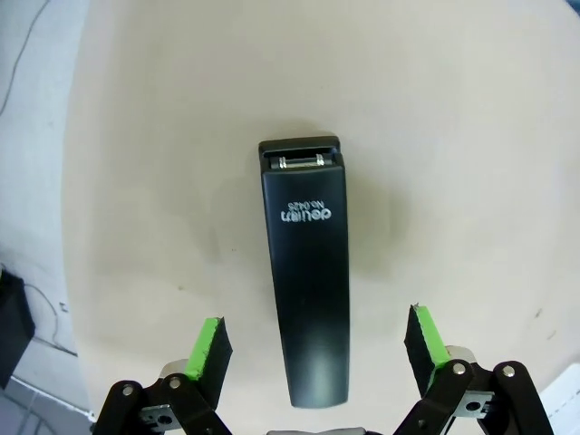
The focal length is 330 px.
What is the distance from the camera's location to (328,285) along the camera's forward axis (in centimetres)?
11.4

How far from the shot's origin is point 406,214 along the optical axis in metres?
0.149

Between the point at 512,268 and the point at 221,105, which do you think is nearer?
the point at 221,105

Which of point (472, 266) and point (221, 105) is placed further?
point (472, 266)

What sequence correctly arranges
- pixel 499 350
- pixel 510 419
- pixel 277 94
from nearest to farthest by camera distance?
1. pixel 510 419
2. pixel 277 94
3. pixel 499 350

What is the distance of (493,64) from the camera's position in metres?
0.113

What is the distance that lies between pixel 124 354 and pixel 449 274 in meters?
0.226

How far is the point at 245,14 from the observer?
0.353 ft

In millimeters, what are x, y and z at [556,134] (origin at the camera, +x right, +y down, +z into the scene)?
(139, -46, 126)

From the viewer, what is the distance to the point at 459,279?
0.170 meters

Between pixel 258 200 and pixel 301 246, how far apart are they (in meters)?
0.044

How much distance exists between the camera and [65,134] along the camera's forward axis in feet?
0.424

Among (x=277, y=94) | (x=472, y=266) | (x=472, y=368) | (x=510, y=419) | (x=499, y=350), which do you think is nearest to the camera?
(x=510, y=419)

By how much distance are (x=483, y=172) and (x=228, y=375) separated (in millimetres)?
205

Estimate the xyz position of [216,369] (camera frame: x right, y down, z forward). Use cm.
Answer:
(-2.8, 5.7, 11.6)

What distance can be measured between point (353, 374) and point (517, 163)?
173 mm

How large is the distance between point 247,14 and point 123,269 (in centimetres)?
14.4

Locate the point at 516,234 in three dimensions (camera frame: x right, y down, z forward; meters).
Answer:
(0.128, 0.007, 0.156)

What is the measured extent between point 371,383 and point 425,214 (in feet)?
0.470

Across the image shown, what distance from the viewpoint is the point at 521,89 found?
0.384 feet

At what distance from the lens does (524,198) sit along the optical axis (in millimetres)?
145

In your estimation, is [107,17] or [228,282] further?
[228,282]

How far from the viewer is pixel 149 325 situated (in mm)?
190
